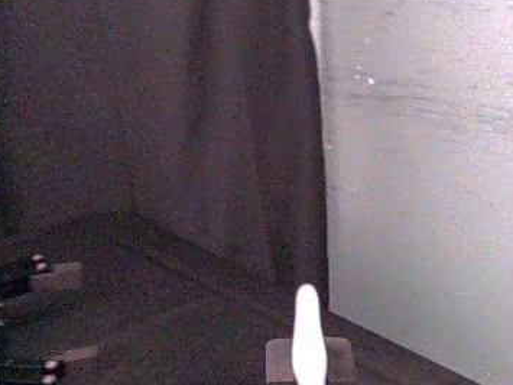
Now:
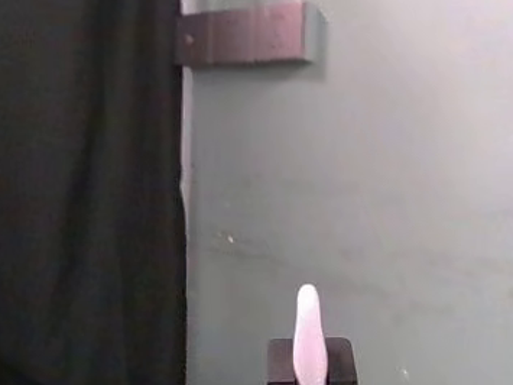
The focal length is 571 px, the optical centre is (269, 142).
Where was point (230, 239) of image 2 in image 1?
[370, 81]
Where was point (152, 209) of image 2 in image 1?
[280, 52]
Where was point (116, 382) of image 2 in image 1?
[255, 238]
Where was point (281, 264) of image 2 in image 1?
[433, 104]
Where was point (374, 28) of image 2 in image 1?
out of view
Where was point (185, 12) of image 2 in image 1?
out of view
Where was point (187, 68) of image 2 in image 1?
out of view
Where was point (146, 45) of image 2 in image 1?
out of view
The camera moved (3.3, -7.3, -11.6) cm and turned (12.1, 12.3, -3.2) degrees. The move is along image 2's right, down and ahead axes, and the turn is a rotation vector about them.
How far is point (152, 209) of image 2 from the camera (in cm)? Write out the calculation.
Match in image 1: (280, 52)
Lens distortion: small
Corrected for the turn = (280, 52) rotated by (-12.1, -12.3, 3.2) degrees = (158, 171)
Disparity in y = 171 − 209 = -38 px
Pixels from centre = 171 − 142 = 29 px
Depth = (focal length × move down − pixels from centre × move ahead) / disparity = (571 × (-7.3) − 29 × (-11.6)) / (-38) = (-4168.3 − (-336.4)) / (-38) = -3831.9 / (-38) = 100.8 cm
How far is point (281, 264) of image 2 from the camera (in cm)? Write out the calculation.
Match in image 1: (433, 104)
Lens distortion: small
Corrected for the turn = (433, 104) rotated by (-12.1, -12.3, 3.2) degrees = (305, 230)
Disparity in y = 230 − 264 = -34 px
Pixels from centre = 230 − 142 = 88 px
Depth = (focal length × move down − pixels from centre × move ahead) / disparity = (571 × (-7.3) − 88 × (-11.6)) / (-34) = (-4168.3 − (-1020.8)) / (-34) = -3147.5 / (-34) = 92.6 cm
